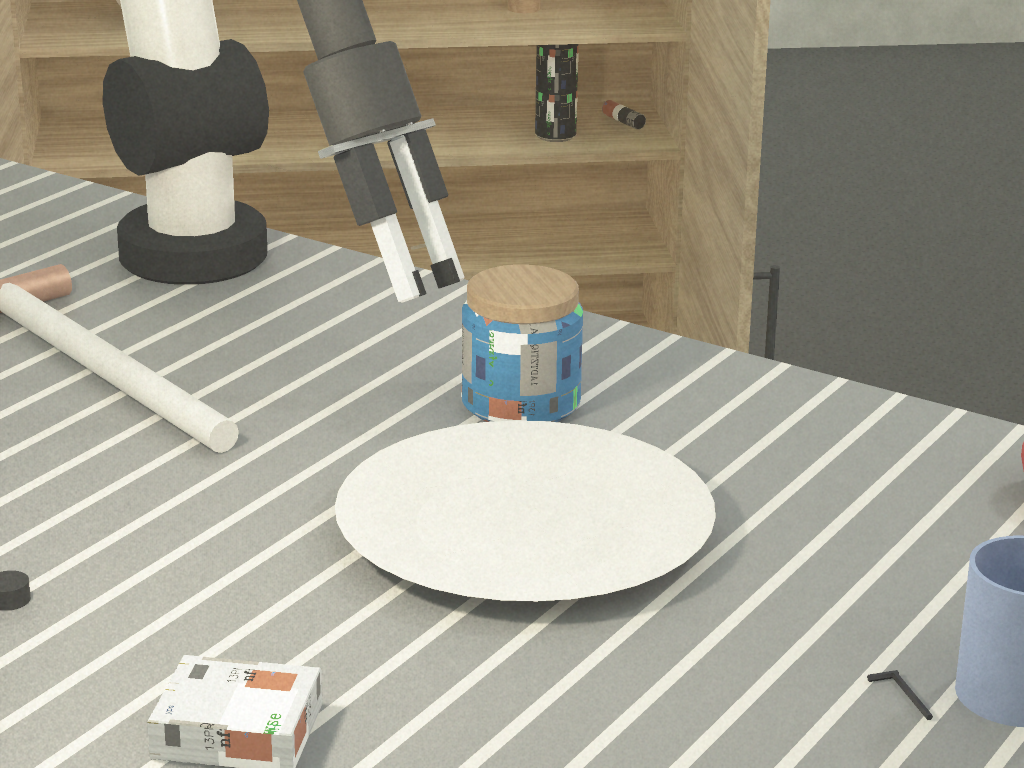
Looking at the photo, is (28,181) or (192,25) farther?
(28,181)

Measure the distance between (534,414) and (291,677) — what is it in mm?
402

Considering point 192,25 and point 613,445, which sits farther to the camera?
point 192,25

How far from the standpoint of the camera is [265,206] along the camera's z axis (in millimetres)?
2954

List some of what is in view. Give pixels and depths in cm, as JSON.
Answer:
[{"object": "jar", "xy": [522, 344], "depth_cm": 158.5}, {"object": "hex key", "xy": [903, 687], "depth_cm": 130.4}]

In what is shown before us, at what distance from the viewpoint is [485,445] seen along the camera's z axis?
156.6 centimetres

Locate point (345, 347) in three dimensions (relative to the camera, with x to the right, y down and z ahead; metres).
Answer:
(-0.132, -0.029, 1.748)

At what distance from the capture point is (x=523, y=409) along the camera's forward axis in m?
1.61

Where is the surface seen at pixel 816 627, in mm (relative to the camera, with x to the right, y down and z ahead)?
(190, 152, 1371)

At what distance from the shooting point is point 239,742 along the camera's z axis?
121.9 centimetres

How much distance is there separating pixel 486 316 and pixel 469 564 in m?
0.23

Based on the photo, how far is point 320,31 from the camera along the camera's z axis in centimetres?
157.1

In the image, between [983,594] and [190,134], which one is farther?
[190,134]

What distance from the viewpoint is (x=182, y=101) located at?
70.98 inches

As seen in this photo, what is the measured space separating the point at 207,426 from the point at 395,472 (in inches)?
5.76

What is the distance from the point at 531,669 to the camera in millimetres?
1323

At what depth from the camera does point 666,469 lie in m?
1.53

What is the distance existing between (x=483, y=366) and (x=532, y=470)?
9.8cm
